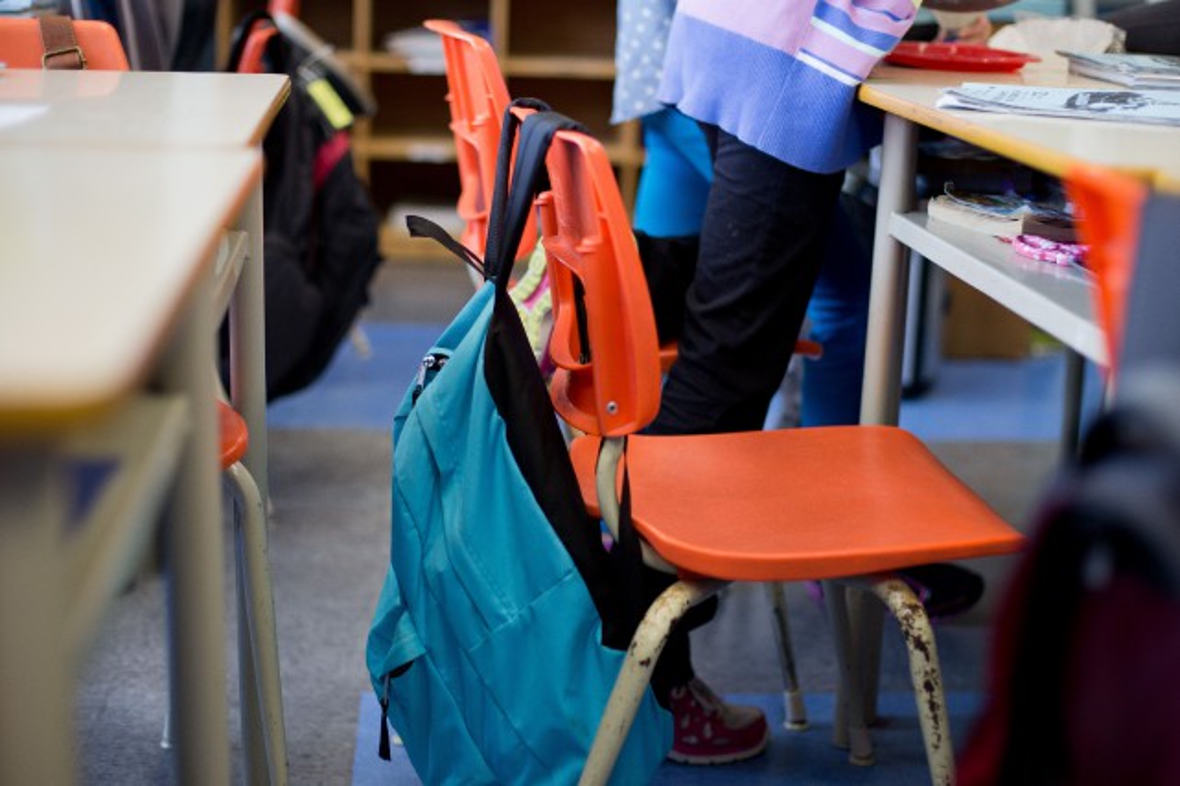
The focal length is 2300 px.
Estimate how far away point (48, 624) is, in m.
1.454
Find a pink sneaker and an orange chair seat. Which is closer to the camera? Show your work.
Pink sneaker: at (713, 728), depth ≈ 244.3 cm
Orange chair seat: at (799, 496), depth ≈ 212.9 cm
Depths: 212.9 < 244.3
Closer: orange chair seat
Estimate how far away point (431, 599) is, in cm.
213.3
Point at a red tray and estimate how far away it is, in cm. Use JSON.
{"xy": [958, 57], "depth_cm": 254.7}
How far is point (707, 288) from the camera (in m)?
2.391
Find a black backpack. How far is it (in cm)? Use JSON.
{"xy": [308, 218], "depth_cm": 311.9}
